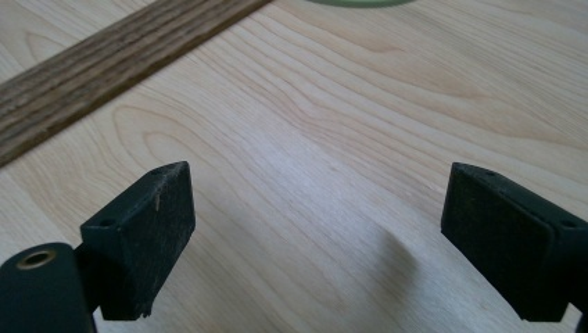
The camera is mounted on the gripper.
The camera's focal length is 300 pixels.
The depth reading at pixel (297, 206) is 0.118 meters.
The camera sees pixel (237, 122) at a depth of 0.137 meters.
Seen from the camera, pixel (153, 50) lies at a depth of 0.151 meters.
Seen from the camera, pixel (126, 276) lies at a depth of 0.061 meters.
